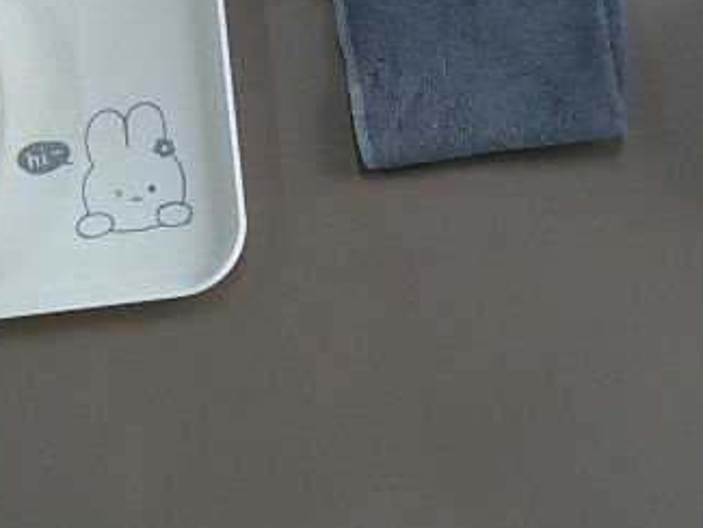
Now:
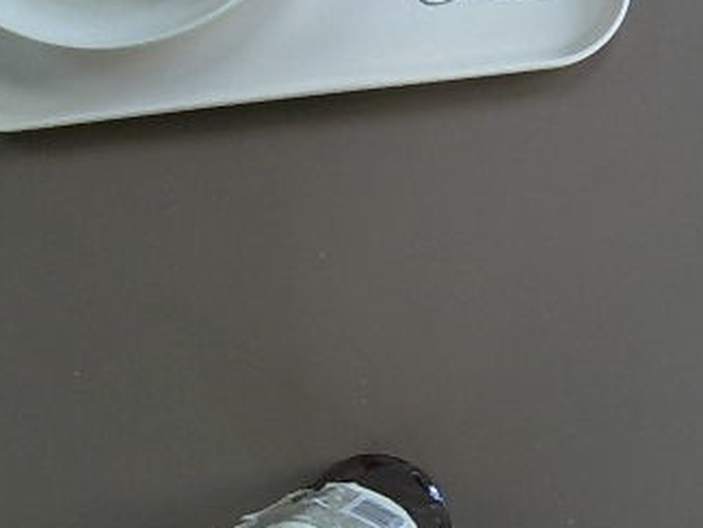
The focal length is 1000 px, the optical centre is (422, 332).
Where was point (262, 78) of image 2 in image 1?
out of view
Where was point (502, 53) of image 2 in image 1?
[146, 280]
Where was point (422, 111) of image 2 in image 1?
[82, 331]
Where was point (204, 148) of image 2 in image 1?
out of view
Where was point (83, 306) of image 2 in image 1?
out of view
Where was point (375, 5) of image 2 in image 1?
[41, 239]
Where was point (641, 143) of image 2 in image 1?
[264, 360]
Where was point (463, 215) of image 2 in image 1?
[116, 422]
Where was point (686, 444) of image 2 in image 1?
out of view
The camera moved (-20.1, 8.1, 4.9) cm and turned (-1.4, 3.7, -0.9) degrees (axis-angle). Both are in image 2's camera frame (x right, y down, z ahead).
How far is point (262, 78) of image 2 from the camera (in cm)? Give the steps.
Match in image 1: out of view, so can't triangulate
Depth ≈ 43.9 cm
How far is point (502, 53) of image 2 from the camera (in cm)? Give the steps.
Match in image 1: (146, 280)
Lens distortion: small
Without the rotation = (146, 280) rotated by (1.4, -3.7, 0.9) degrees = (76, 249)
Shift in x = 76 - 502 = -426 px
Pixels from centre = 76 - 422 = -346 px
Depth = (focal length · move right - pixels from centre · move ahead) / shift = (1000 · (-20.1) - (-346) · 4.9) / (-426) = (-20100 - (-1695.4)) / (-426) = -18404.6 / (-426) = 43.2 cm
